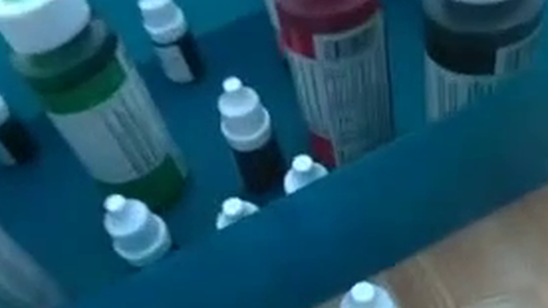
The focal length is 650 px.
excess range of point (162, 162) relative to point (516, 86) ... 7.3 cm
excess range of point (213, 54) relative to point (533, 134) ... 12.3 cm
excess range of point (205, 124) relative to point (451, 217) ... 7.4 cm
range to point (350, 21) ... 19.8 cm
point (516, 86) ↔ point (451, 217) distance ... 5.6 cm
